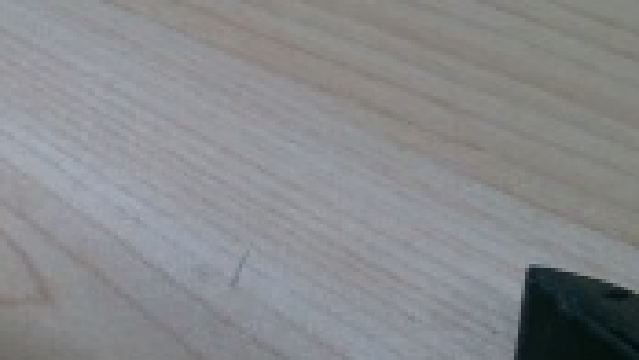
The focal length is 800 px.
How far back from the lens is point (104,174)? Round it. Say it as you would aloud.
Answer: Thirteen centimetres.
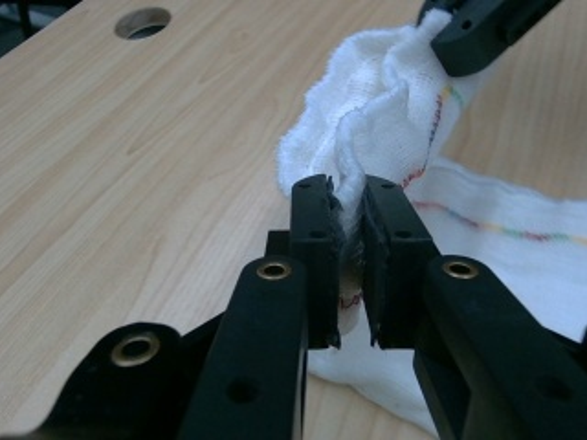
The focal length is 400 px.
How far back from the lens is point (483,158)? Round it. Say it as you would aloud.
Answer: Twenty-two centimetres.
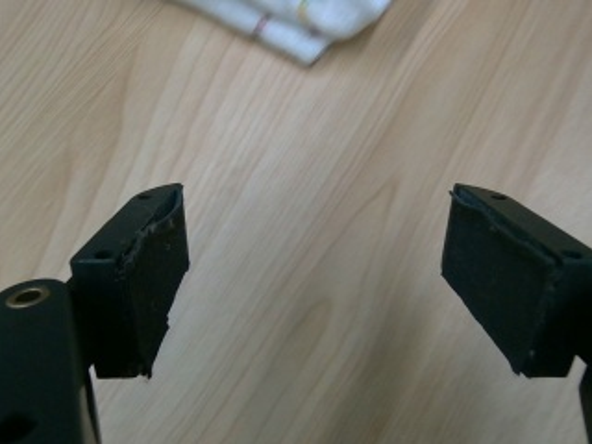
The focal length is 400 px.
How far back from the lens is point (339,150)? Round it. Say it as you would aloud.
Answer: Fifteen centimetres.
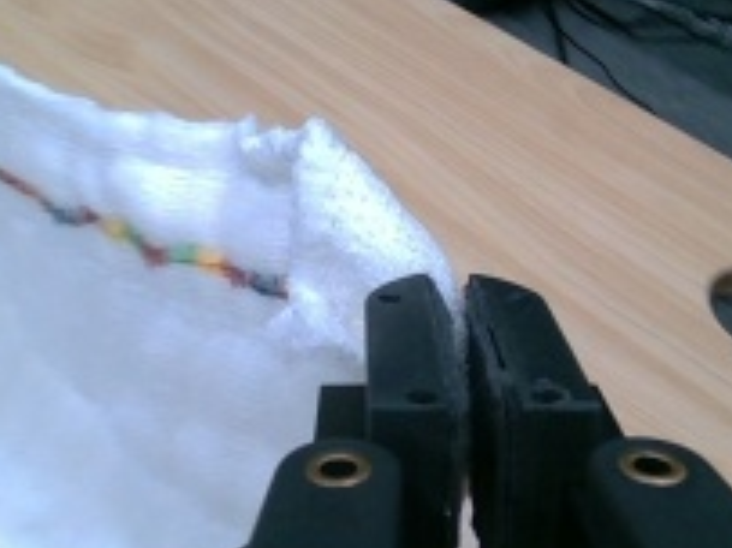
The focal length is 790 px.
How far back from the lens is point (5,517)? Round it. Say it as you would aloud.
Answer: Twenty-three centimetres.
